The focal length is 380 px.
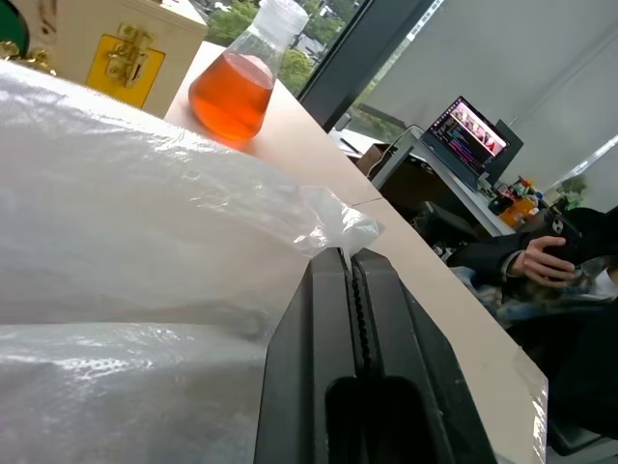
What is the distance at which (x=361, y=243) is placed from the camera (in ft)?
0.324

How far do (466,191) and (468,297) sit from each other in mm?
831

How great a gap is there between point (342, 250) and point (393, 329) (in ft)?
0.104

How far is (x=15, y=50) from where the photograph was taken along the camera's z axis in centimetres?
18.8

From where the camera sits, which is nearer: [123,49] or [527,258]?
[123,49]

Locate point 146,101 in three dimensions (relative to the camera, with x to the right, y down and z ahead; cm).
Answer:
(-11.4, -9.3, 26.6)

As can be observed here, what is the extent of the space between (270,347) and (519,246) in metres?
1.023

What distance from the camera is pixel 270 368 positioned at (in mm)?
65

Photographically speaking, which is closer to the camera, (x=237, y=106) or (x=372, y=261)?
(x=372, y=261)

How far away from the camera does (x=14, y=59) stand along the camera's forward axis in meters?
0.191

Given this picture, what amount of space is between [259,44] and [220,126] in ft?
0.284

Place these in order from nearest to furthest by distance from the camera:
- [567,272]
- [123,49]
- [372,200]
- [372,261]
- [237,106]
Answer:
[372,261], [123,49], [237,106], [372,200], [567,272]

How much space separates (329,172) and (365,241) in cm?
43.6

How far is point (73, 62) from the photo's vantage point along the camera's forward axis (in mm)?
214

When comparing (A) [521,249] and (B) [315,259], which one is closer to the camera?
(B) [315,259]

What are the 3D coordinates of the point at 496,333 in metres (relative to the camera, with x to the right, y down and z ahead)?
(0.255, 0.136, 0.514)

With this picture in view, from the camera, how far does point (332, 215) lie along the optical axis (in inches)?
4.11

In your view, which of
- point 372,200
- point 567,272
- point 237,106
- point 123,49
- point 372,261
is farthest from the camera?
point 567,272

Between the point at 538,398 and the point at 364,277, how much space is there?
49.8 cm

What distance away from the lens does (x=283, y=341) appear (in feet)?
0.224

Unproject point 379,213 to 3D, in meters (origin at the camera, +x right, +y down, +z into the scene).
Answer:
(0.101, -0.029, 0.546)

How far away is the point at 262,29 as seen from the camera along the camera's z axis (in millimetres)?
346

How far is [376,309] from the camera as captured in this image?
0.070m
